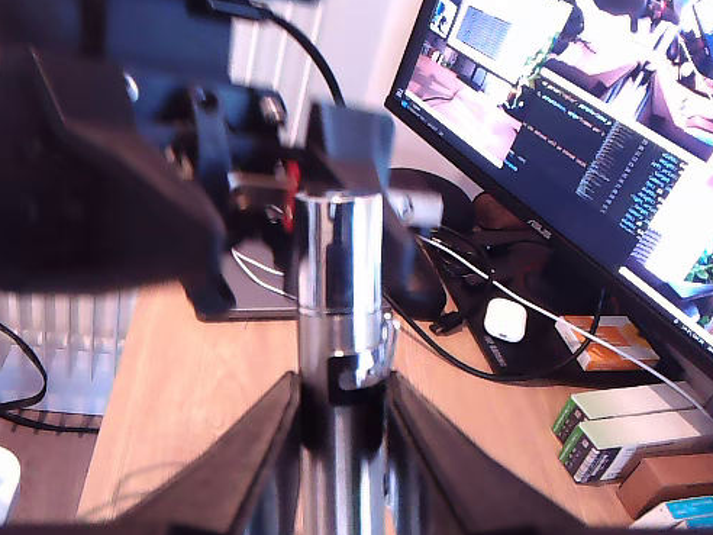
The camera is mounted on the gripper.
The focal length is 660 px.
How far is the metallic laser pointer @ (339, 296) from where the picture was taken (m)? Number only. 0.121
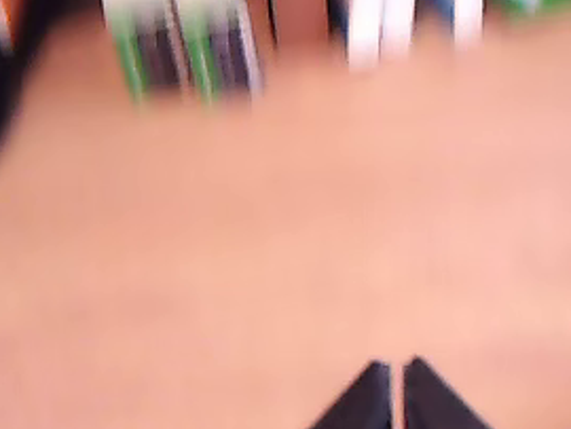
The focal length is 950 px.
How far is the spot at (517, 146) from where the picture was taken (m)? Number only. 0.410
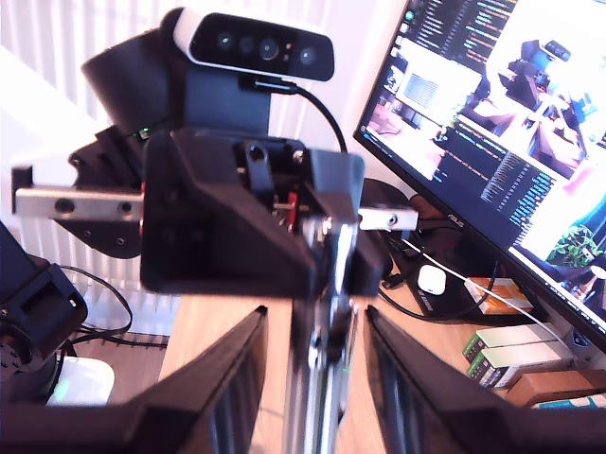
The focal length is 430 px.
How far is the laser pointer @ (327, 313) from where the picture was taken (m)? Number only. 0.115
